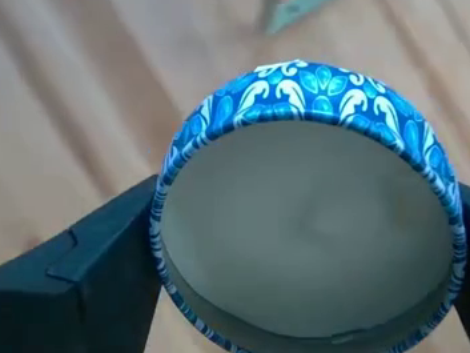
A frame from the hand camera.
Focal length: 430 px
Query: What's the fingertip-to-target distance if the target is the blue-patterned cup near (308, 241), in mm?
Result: About 17 millimetres
